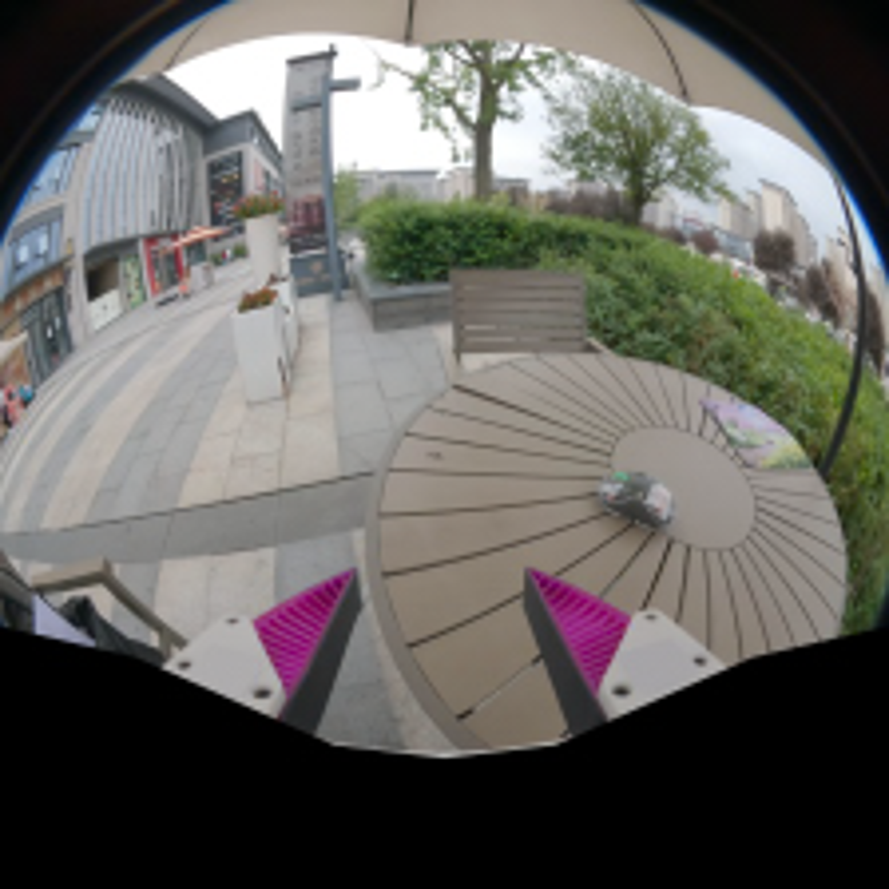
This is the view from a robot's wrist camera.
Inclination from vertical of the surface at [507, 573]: 90 degrees
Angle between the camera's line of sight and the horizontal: 37 degrees
